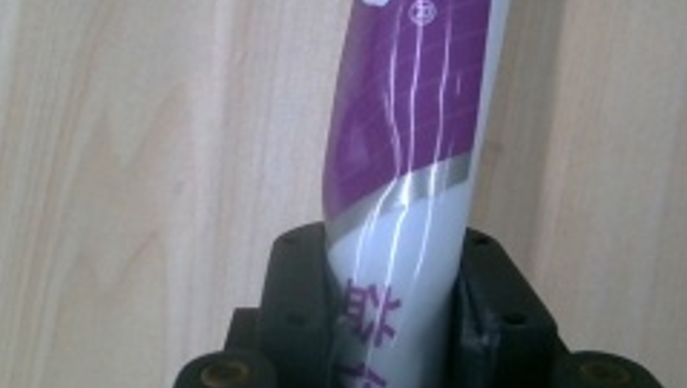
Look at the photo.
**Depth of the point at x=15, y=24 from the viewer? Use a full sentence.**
Measured from the camera, the point at x=15, y=24 is 18.6 centimeters away.

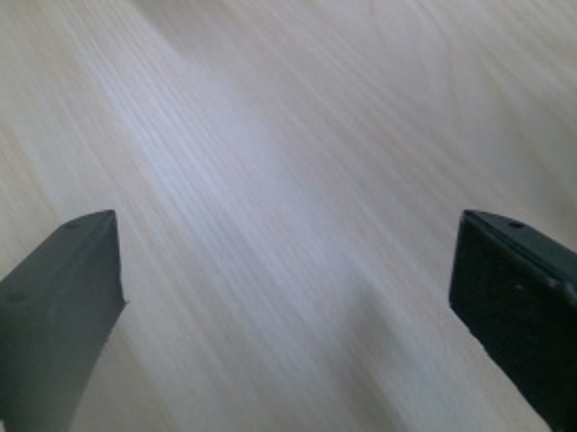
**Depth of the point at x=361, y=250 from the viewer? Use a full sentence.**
Measured from the camera, the point at x=361, y=250 is 14.2 centimeters away.

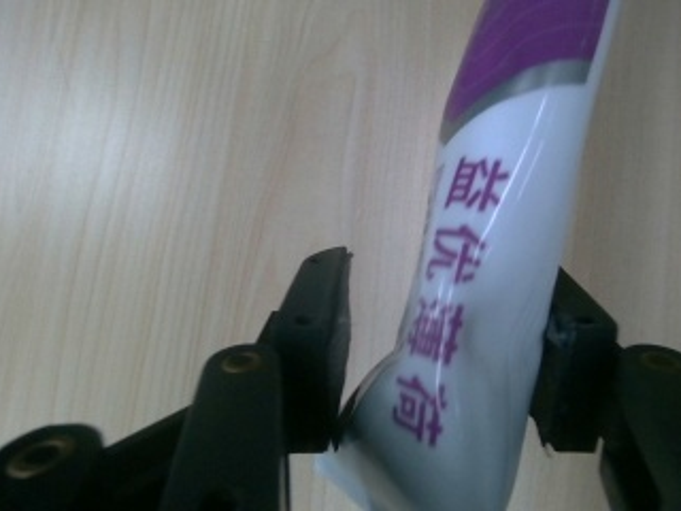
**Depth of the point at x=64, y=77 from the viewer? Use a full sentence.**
Measured from the camera, the point at x=64, y=77 is 27.2 centimeters away.

